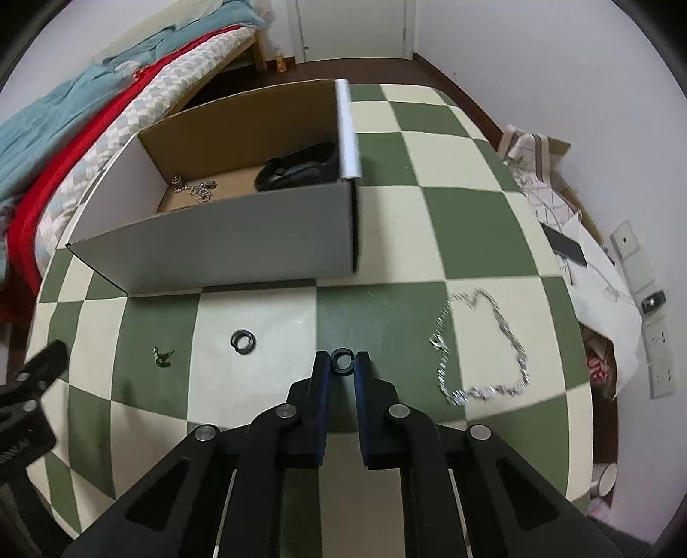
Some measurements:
In terms of distance from the camera, does the phone @ (567, 249) exceed the small dark earring @ (162, 356)? Answer yes or no.
yes

What's the z-distance of the open cardboard box @ (223, 244) from the camera (inches)? A rough figure will do.
about 5 inches

How far back from the lens is the green-and-cream checked table @ (387, 214) (inches)? A rough figure will do.
about 7 inches

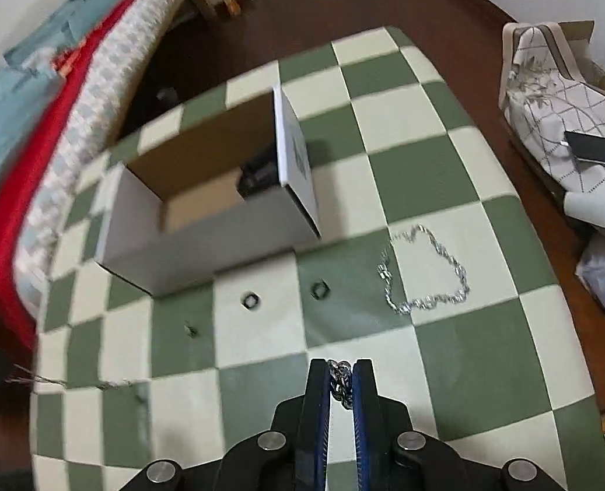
In terms of distance from the camera, does the point at (118, 15) exceed the point at (314, 409)? Answer yes or no.
yes

What's the z-distance of the point at (327, 35) from the camera (inches)? A rough figure will do.
about 51 inches

How far back from the lens is the point at (548, 54) (inches)? A rough figure will do.
about 21 inches

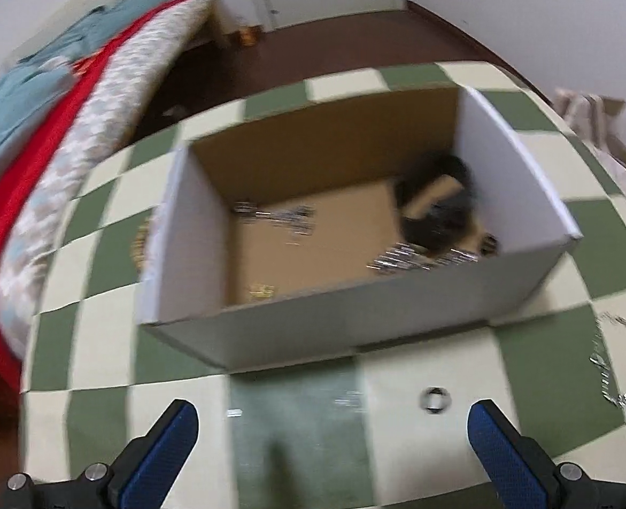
In terms of distance from the camera, does the point at (150, 506) exceed the point at (185, 318)? Answer yes or no.
no

What's the z-distance of the white cardboard box @ (356, 311) from the camera (inches)? A rough figure will do.
about 5 inches

How far back from the lens is the point at (89, 124) (inches)? A rough figure will do.
about 19 inches

